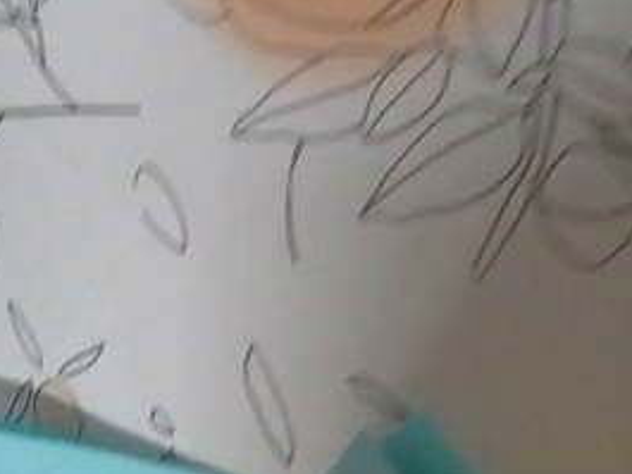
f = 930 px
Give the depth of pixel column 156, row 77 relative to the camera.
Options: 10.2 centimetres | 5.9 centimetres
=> 10.2 centimetres
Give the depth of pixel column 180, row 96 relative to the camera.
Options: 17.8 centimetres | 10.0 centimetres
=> 10.0 centimetres
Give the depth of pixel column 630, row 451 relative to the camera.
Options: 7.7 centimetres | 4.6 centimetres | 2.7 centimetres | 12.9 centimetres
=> 7.7 centimetres
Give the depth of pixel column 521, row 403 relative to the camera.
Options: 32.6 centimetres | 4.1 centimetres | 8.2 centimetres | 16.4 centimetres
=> 8.2 centimetres
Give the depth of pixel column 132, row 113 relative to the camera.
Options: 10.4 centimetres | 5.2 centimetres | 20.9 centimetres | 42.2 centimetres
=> 10.4 centimetres
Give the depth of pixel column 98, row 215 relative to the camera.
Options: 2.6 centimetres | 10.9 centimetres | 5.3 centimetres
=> 10.9 centimetres
